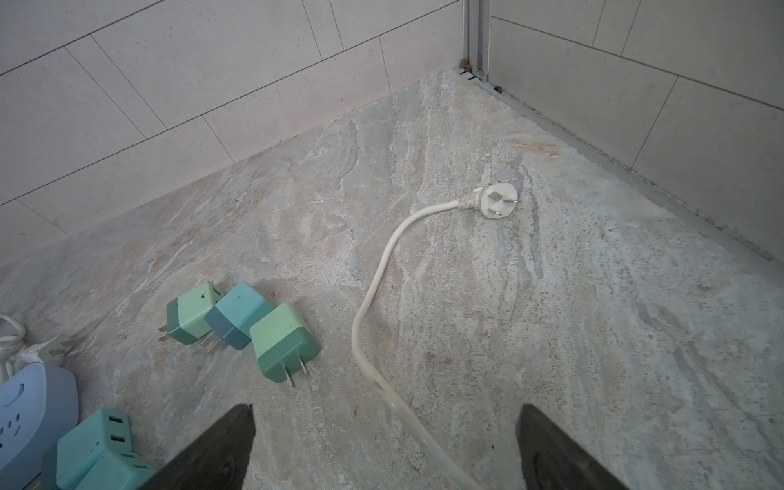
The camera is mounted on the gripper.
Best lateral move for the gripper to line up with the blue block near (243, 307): left.
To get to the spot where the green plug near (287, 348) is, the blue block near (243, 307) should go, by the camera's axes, 5.0 centimeters to the right, 2.4 centimeters down and 3.5 centimeters back.
